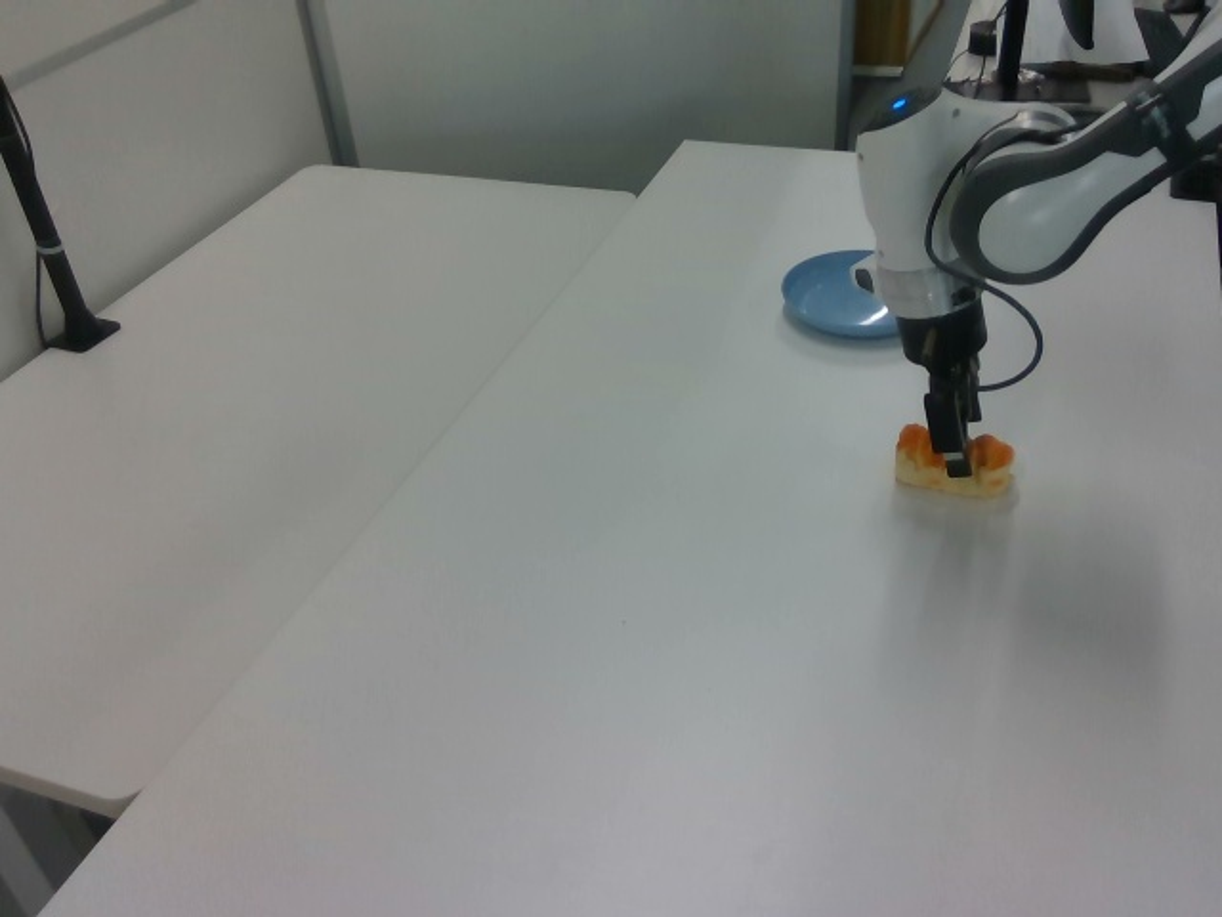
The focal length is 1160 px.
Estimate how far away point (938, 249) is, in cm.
97.7
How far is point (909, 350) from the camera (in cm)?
105.8
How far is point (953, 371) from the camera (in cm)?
104.6
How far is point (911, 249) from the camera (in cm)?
98.2
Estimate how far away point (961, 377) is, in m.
1.066
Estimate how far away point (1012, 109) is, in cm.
93.9
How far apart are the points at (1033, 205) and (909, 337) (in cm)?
21.8
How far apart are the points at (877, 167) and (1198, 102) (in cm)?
24.0
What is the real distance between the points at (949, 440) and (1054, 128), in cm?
28.4
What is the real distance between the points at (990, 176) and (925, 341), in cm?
20.3
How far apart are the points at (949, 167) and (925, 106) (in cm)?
5.4
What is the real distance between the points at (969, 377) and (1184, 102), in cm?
32.0
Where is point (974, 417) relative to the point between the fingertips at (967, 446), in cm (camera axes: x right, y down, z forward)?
1.6, -2.9, 2.8
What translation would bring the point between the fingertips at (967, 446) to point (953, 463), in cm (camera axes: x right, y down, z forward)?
-2.8, 1.6, -5.2
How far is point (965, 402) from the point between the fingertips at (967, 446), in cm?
8.1
